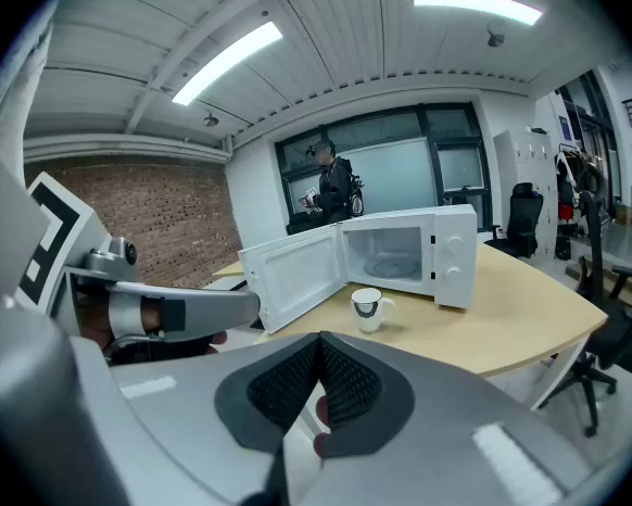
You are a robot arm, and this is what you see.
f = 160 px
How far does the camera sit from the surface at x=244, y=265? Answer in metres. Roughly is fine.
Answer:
0.39
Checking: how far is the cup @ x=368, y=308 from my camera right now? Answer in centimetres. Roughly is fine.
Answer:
35
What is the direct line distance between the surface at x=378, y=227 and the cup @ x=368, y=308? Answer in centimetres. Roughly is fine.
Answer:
26
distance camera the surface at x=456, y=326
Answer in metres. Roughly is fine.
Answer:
0.29
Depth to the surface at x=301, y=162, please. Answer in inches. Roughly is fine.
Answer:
115
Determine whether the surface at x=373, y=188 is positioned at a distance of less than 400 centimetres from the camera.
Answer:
Yes
